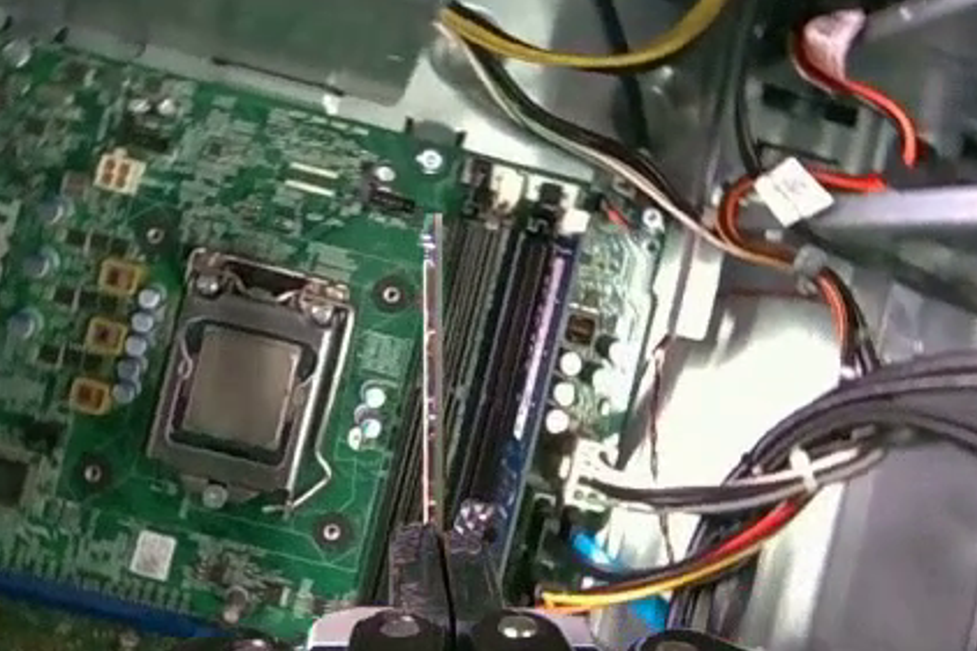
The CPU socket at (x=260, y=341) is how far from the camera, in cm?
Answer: The CPU socket at (x=260, y=341) is at a depth of 27.8 centimeters.
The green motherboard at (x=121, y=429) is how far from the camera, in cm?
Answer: The green motherboard at (x=121, y=429) is at a depth of 28.1 centimeters.
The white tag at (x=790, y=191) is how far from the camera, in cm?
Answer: The white tag at (x=790, y=191) is at a depth of 22.0 centimeters.
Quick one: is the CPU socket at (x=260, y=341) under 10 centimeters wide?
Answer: Yes
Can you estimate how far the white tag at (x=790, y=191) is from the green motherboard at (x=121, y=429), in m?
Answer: The Euclidean distance from the green motherboard at (x=121, y=429) to the white tag at (x=790, y=191) measures 0.202 meters.
